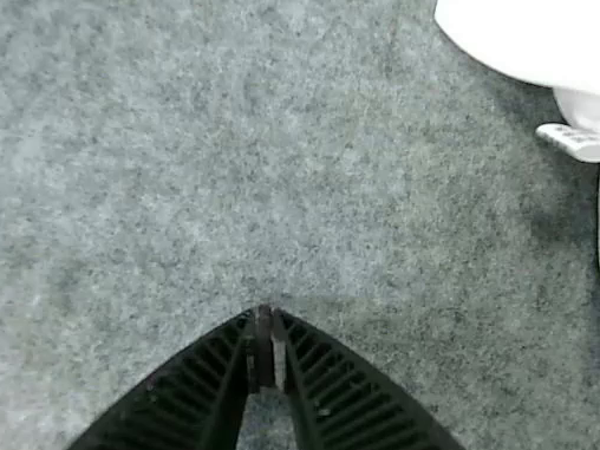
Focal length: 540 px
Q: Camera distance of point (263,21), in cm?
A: 14.0
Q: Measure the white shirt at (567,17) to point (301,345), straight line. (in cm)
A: 9.6
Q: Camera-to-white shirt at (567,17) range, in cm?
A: 12.6
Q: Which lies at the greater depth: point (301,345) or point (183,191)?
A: point (183,191)
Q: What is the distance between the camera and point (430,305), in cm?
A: 13.6
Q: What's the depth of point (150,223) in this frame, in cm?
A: 13.4
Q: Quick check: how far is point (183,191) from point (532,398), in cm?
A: 10.2
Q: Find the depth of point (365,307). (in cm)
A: 13.5
